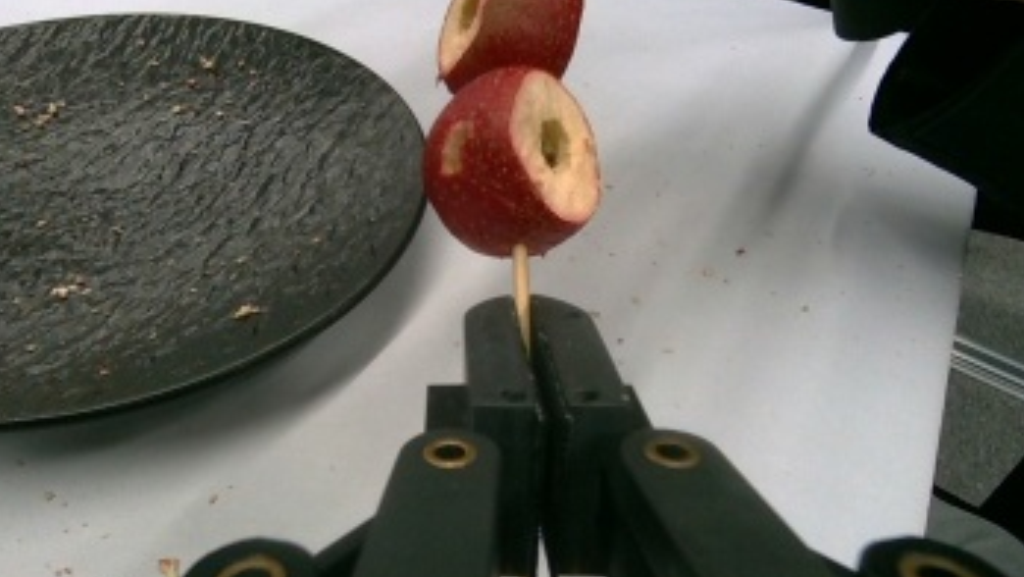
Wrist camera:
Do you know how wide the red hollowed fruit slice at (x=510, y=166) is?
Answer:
0.024m
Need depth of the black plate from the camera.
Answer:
0.209m
